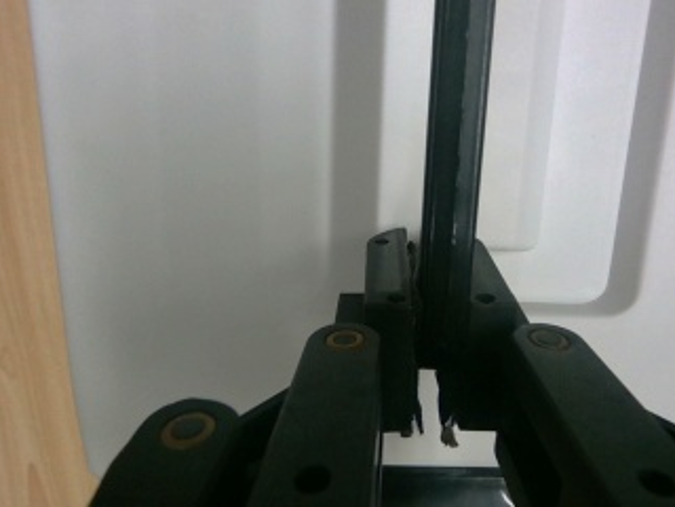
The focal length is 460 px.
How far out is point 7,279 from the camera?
0.288m

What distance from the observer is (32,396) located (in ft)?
1.009

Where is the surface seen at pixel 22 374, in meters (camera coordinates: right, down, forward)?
(-0.197, 0.076, 0.304)

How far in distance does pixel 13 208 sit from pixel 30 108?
5.7 centimetres

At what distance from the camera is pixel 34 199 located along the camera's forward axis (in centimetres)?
27.3

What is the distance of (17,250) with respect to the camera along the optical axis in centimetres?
28.2

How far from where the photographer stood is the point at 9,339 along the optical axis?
0.298m

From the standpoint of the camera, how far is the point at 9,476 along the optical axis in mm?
325

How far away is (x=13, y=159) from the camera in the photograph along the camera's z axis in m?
0.268

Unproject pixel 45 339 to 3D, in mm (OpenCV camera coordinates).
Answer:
(-178, 53, 296)

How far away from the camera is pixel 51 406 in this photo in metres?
0.308

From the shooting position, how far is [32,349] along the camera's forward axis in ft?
0.980

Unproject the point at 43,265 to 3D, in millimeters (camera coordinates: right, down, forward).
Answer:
(-172, 7, 283)
